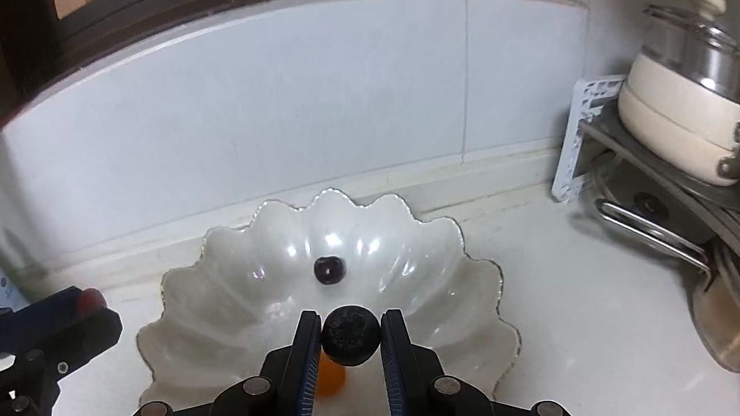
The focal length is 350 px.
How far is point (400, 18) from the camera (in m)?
0.270
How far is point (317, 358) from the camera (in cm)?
10.6
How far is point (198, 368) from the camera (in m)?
0.252
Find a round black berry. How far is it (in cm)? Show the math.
Location: (349, 334)
Endpoints: (348, 366), (354, 305)
Size in pixels = √((354 - 348)² + (366 - 305)²) = 61 px
Actual size ≈ 2.1 cm
Distance from the camera = focal length · actual size / size in pixels = 350 · 2.1 / 61 = 12.0 cm
